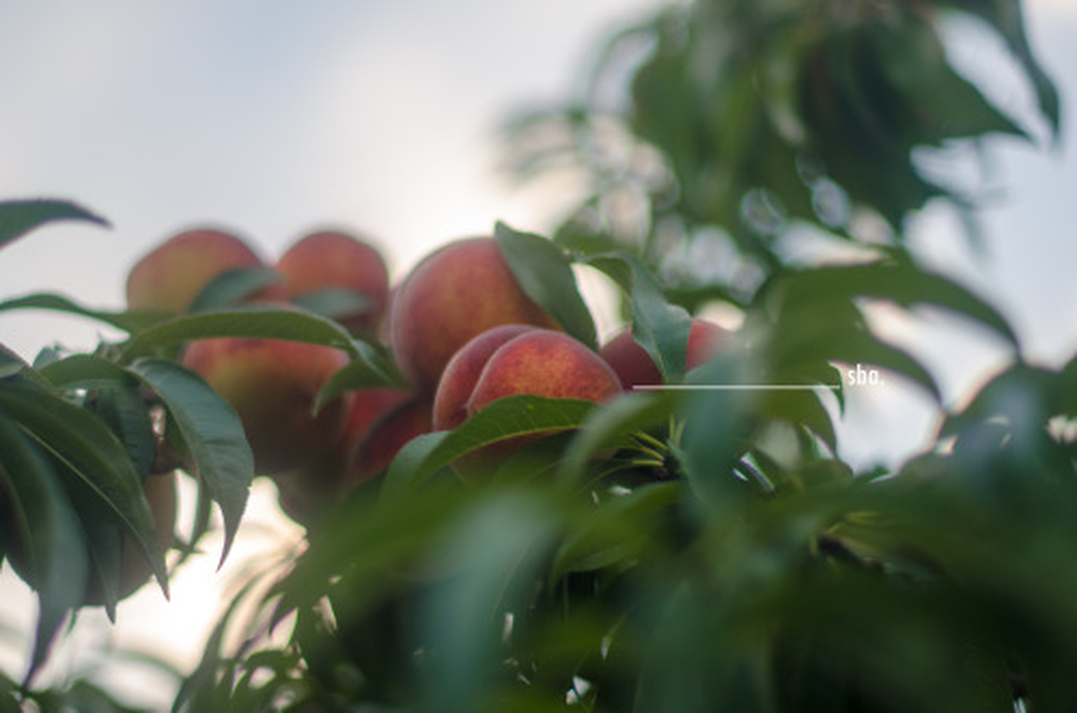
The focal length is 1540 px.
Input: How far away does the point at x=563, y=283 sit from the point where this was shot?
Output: Approximately 0.642 meters
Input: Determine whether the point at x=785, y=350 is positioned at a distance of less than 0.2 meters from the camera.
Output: No
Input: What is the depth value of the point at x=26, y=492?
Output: Approximately 0.570 meters
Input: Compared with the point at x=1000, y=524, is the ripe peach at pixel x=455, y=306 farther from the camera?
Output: Yes
